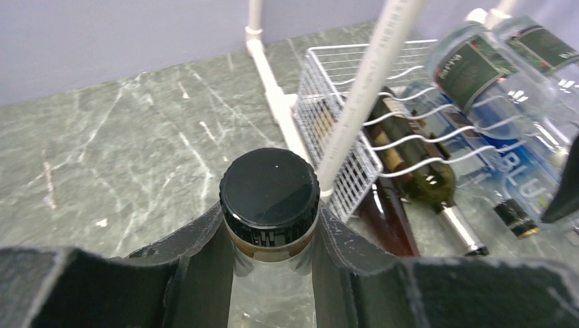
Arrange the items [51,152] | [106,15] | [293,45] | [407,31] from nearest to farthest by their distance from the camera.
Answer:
[407,31]
[51,152]
[106,15]
[293,45]

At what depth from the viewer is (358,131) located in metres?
0.293

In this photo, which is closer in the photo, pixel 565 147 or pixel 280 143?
pixel 565 147

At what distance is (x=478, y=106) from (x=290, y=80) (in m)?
0.333

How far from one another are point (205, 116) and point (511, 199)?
1.560 ft

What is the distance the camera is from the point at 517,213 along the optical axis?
39.1 cm

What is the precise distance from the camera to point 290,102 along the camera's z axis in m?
0.498

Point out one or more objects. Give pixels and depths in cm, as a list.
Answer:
- black screw cap [270, 195]: 8.9 cm

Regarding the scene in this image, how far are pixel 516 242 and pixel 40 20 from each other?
76.0 centimetres

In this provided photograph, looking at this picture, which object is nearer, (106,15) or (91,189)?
(91,189)

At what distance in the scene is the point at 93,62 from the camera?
488 millimetres

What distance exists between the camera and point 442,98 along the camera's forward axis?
433 mm

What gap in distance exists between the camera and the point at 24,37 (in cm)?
41.7

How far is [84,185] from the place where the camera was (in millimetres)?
395

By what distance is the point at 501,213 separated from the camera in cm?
40.3

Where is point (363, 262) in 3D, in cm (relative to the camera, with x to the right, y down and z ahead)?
(1.7, 2.2, 6.8)

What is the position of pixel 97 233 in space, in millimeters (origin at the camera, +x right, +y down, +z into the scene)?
(-235, 83, 360)

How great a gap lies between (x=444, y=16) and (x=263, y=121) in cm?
56.4
